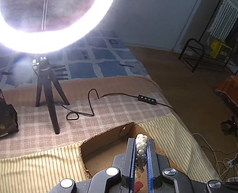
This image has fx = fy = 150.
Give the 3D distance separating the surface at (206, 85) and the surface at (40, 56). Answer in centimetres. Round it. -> About 179 centimeters.
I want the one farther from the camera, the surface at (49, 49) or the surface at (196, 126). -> The surface at (196, 126).
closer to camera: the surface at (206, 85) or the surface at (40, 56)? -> The surface at (40, 56).
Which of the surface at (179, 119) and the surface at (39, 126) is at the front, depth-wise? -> The surface at (39, 126).
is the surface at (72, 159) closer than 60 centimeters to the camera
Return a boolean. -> True
